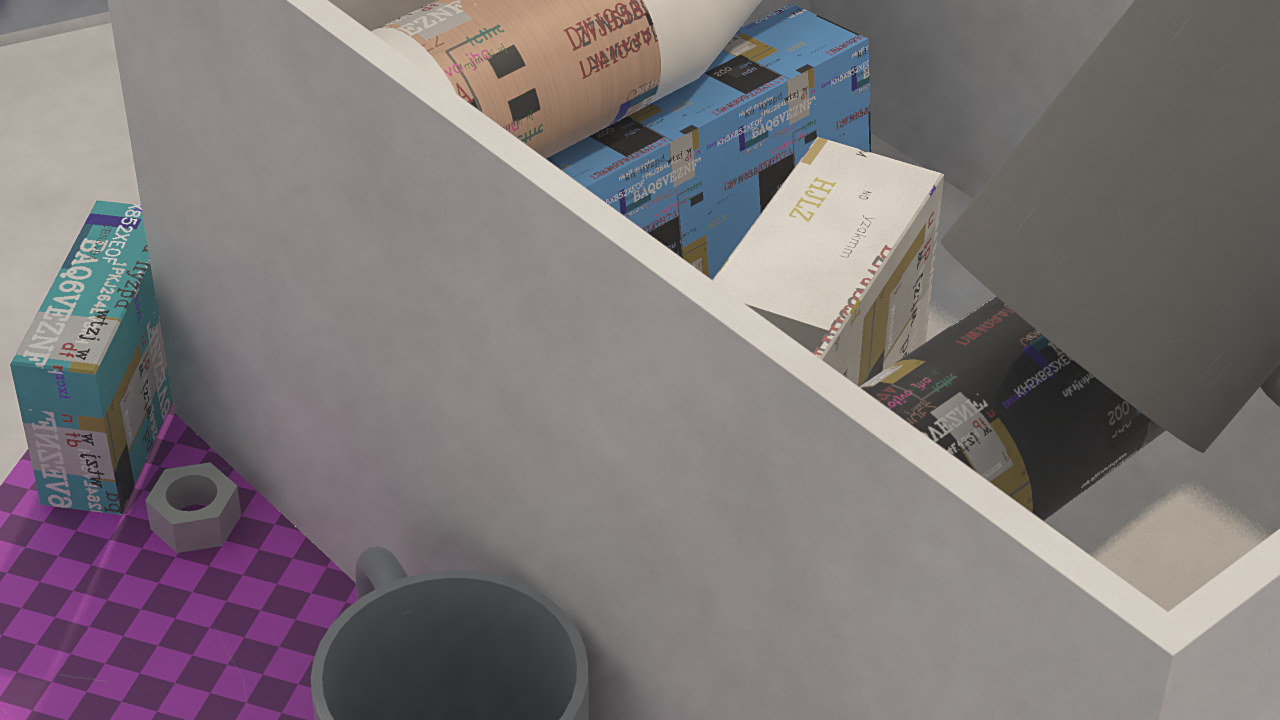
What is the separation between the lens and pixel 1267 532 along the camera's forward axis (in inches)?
32.14

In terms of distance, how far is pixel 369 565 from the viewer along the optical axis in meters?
0.718

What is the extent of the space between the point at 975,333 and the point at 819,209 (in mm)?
109

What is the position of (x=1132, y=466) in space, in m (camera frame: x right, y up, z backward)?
(0.165, -0.036, -0.839)

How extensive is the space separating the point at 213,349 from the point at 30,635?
0.107 meters

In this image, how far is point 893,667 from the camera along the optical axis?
57.2 cm

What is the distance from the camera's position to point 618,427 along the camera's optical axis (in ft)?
2.039

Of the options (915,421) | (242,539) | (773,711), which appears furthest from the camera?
(242,539)

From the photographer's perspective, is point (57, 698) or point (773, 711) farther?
point (57, 698)

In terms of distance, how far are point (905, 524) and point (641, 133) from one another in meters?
0.308

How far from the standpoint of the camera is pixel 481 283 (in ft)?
2.111

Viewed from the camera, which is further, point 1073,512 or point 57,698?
point 1073,512

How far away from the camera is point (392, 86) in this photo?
633 mm

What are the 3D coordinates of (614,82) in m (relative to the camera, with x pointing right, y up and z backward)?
(-0.008, 0.088, -0.792)

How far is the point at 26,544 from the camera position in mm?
813

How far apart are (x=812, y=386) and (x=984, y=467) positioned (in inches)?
5.36

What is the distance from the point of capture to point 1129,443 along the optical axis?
2.309ft
